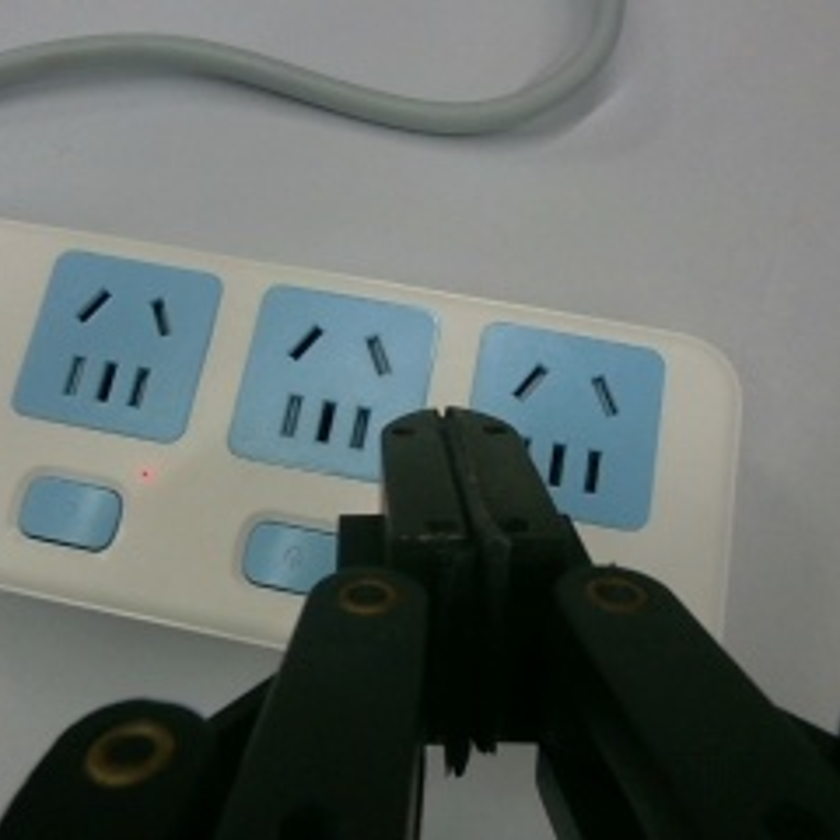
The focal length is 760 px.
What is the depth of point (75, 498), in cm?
13.7
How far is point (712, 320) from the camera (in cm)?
17.3
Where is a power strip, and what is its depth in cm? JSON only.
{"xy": [120, 404], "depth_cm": 14.1}
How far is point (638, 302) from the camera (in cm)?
17.4
